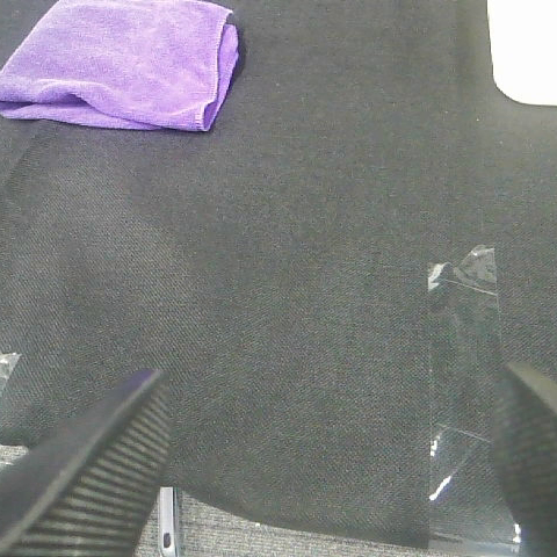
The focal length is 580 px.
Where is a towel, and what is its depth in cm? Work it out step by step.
Position in the image: (130, 64)
Edge pixels: (8, 61), (233, 66)
Span in pixels = sqrt((233 - 8)^2 + (66 - 61)^2) = 225 px
Real span: about 18.1 cm
Depth = focal length * real span / span in pixels = 580 * 18.1 / 225 = 46.7 cm
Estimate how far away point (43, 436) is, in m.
0.323
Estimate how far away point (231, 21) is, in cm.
52.0
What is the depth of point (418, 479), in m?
0.306
